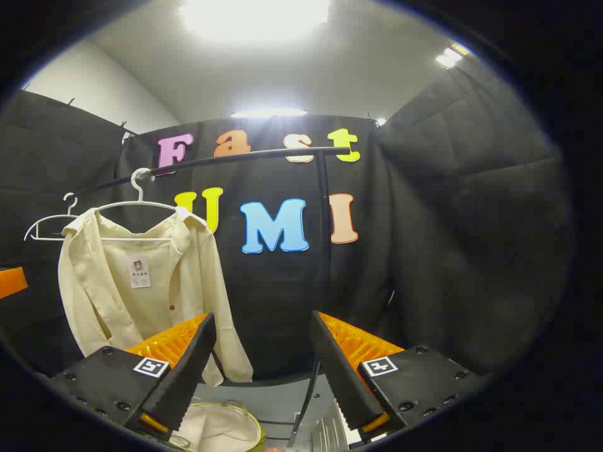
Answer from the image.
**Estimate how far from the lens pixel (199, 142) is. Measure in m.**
1.044 metres

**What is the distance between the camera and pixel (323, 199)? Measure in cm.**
36.1 centimetres

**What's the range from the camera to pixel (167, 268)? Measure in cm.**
40.3 centimetres

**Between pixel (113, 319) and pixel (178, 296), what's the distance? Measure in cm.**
18.8 centimetres

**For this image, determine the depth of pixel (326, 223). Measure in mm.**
363 millimetres

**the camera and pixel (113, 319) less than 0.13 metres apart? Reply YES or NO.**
NO

